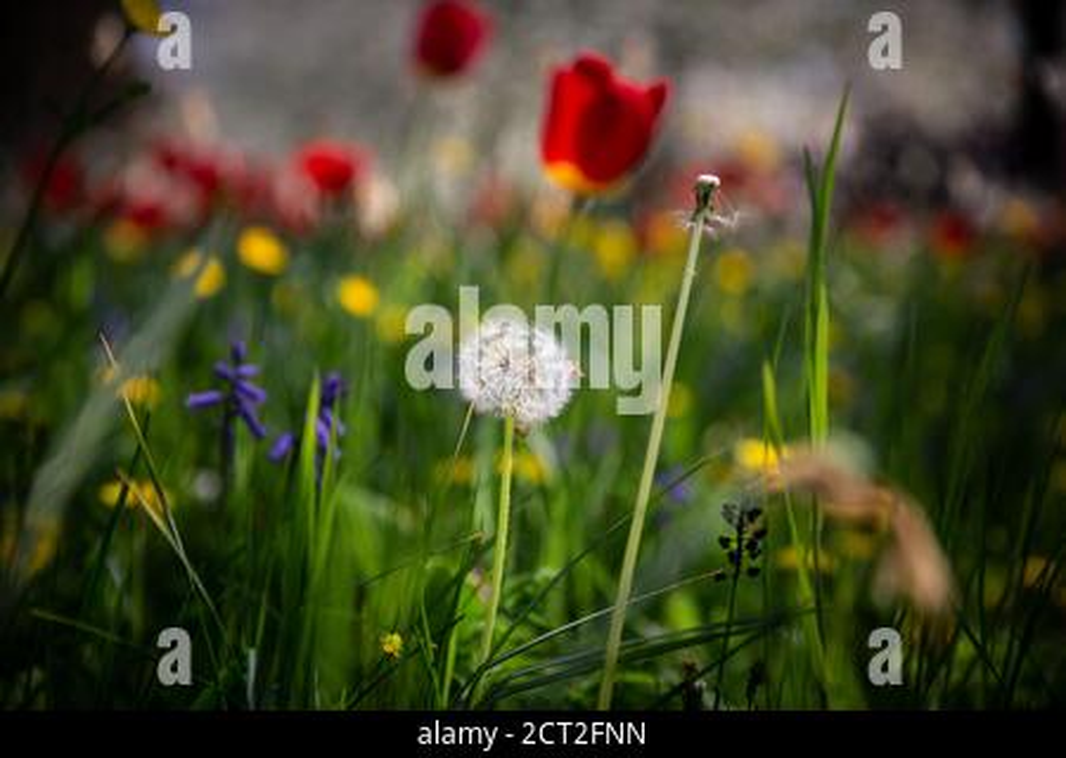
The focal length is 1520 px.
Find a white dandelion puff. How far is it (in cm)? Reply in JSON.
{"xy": [517, 373], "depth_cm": 57.9}
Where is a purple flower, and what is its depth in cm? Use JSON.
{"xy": [233, 399], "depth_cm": 69.0}
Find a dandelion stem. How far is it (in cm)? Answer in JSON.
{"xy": [650, 453], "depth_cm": 52.8}
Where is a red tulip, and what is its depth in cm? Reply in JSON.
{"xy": [598, 124], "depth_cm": 75.0}
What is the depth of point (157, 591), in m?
0.78
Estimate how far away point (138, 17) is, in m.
0.60
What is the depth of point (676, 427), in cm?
98.6
